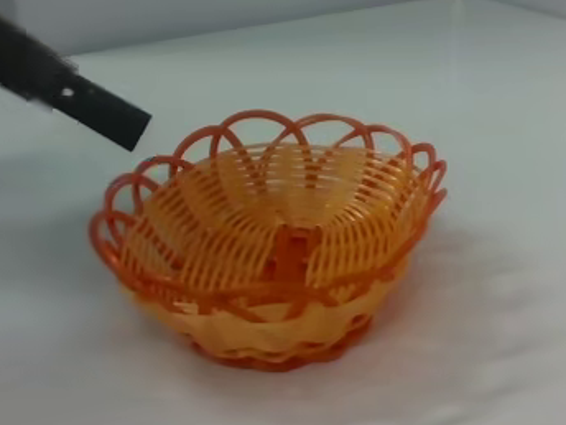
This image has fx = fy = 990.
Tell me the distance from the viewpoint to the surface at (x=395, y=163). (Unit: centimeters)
41.5 centimeters
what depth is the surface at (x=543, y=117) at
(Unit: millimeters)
571 millimeters
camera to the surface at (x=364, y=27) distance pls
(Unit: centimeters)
81.1 centimeters
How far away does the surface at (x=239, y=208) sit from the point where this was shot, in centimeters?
42.0 centimeters
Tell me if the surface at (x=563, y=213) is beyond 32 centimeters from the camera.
yes
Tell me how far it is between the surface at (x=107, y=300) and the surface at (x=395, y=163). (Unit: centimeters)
13.1 centimeters
